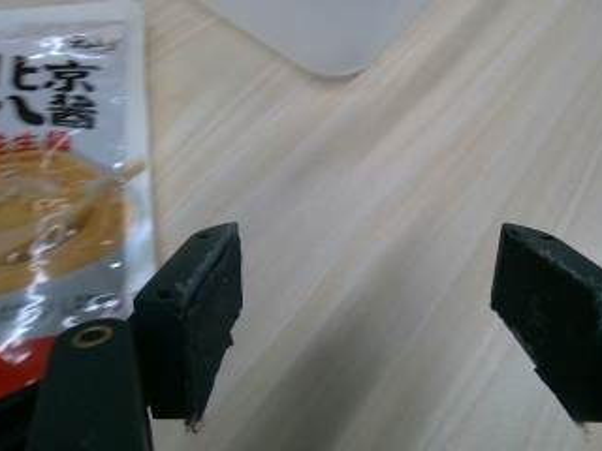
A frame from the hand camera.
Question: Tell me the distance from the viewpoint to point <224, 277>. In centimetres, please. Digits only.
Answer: 8.2

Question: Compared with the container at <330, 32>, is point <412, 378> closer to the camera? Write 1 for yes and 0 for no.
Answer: 1

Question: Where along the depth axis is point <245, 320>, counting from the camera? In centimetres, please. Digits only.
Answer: 14.4

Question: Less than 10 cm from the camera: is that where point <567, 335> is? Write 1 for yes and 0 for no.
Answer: 1

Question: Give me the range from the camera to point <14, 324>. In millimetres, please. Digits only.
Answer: 130

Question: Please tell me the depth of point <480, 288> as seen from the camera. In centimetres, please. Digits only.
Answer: 14.9

